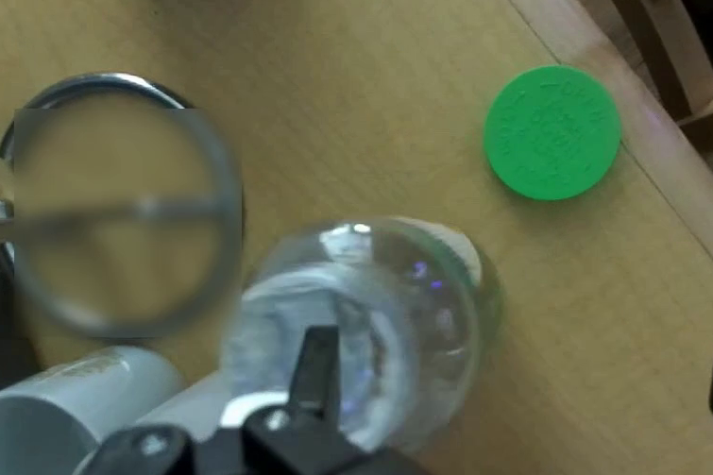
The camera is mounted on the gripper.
To grasp the green lid near (x=554, y=117), the gripper must open about 5.8 centimeters.
From the lens, the green lid near (x=554, y=117) is about 30.3 centimeters away.
